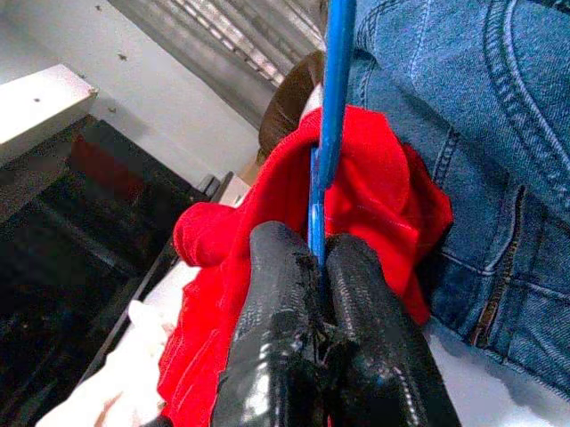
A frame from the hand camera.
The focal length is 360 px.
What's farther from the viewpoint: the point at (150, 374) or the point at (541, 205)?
The point at (150, 374).
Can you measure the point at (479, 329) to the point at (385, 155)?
90mm.
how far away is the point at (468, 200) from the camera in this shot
173mm.
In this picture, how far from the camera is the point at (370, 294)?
68mm.
